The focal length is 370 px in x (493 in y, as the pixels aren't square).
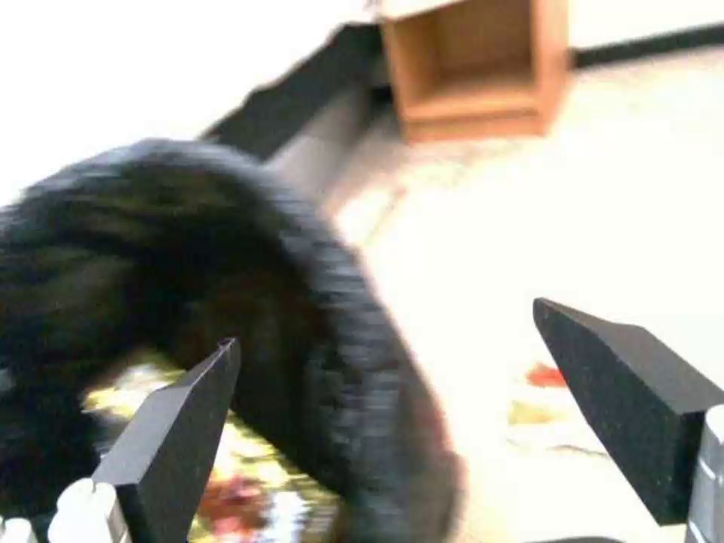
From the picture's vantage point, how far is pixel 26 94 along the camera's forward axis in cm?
46.1

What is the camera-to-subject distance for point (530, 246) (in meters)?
0.678

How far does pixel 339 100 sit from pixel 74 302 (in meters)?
1.014

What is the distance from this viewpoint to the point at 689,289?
1.684 ft

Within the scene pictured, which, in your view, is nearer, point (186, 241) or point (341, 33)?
point (186, 241)

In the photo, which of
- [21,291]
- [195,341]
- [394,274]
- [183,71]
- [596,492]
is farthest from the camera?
[394,274]

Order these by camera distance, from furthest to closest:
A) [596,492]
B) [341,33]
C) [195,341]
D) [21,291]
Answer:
[341,33], [596,492], [195,341], [21,291]

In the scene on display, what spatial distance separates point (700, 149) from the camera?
0.696m

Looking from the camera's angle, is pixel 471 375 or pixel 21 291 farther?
pixel 471 375

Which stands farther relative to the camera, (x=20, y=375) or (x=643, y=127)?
(x=643, y=127)

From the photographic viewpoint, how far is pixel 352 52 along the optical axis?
1.066 m

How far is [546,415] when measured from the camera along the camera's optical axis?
0.461 metres

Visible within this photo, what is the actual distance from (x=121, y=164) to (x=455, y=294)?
555 millimetres

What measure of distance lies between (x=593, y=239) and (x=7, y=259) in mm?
740

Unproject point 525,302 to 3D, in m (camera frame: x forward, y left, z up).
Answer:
(0.596, -0.263, -0.042)

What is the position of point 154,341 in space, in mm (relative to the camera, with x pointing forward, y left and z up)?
(280, 158, -42)

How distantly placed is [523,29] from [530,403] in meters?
0.885

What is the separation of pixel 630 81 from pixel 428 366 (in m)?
0.859

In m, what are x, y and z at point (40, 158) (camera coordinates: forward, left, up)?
(0.475, 0.418, 0.106)

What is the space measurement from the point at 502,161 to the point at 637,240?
367 mm

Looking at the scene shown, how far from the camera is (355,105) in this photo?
1271 millimetres

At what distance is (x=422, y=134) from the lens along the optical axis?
1115 mm

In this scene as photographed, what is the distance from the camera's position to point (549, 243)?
2.189 feet
